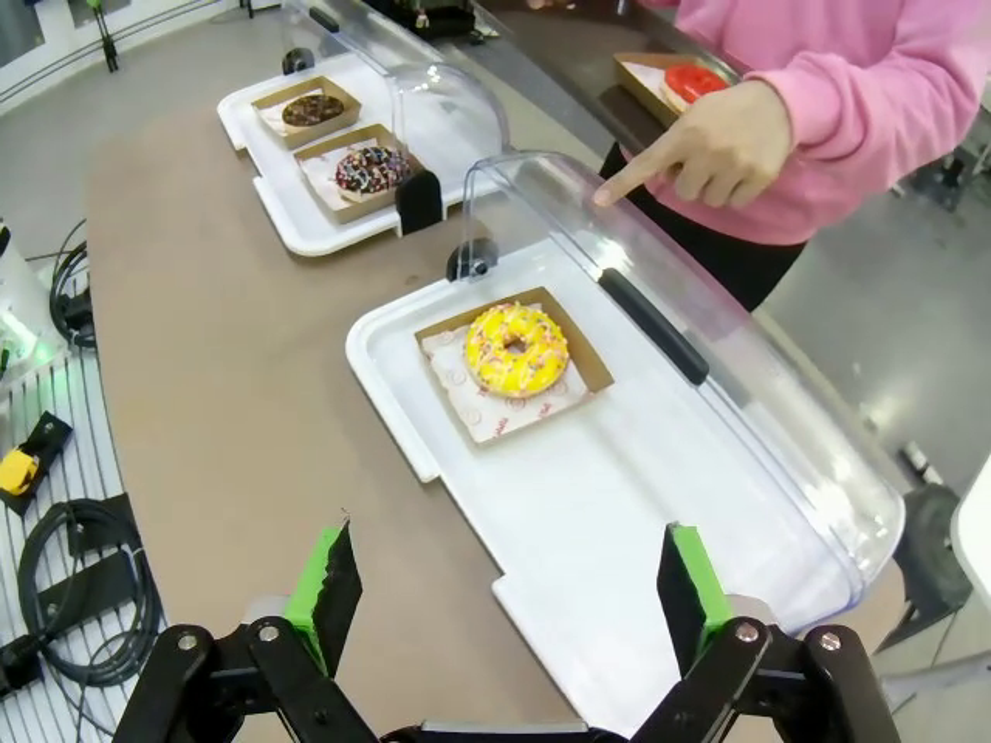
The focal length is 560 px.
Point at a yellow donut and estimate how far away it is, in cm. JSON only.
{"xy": [514, 344], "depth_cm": 52.9}
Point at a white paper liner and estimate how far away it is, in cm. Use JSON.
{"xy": [486, 414], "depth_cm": 50.4}
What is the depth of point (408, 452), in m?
0.458
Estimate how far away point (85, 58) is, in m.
2.616
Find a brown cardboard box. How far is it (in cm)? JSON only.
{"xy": [590, 367], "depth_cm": 51.6}
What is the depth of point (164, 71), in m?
2.522
